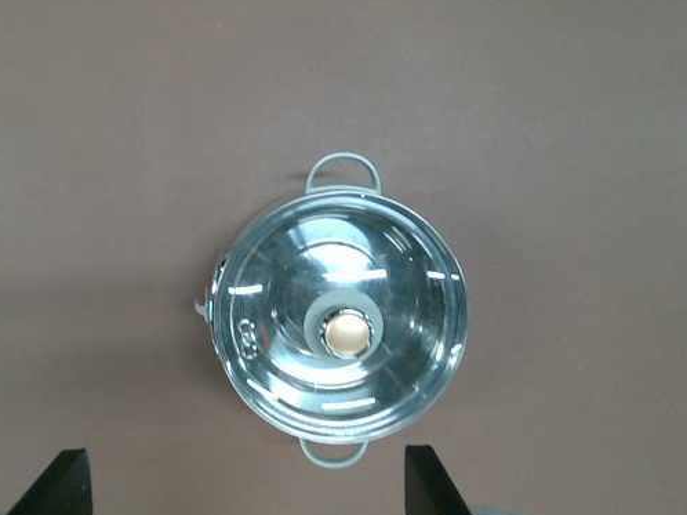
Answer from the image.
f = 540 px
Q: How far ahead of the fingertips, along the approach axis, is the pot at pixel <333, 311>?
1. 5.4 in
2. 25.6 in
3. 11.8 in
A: 3.
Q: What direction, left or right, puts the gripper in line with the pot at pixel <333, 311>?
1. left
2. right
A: 2.
